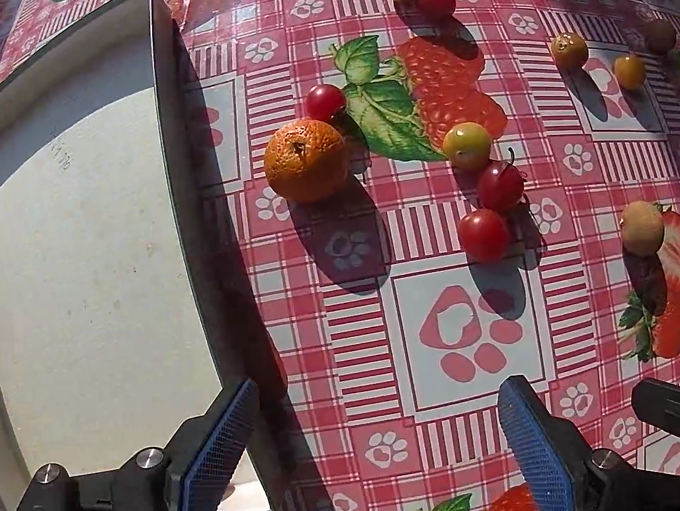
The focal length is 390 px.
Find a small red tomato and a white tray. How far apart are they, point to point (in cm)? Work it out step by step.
Small red tomato: pixel (483, 235), depth ≈ 15.7 cm
White tray: pixel (86, 323), depth ≈ 16.2 cm
Difference across the image ≈ 20.3 cm
Depth difference = 16.2 − 15.7 = 0.5 cm
Distance = √(difference across the image² + depth difference²) = √(20.3² + 0.5²) = 20.3 cm
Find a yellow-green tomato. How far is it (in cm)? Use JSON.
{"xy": [466, 144], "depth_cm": 16.1}
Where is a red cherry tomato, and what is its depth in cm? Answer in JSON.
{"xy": [437, 3], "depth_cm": 17.0}
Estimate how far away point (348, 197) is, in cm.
17.5
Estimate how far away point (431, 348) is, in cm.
16.9
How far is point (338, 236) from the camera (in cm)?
17.3
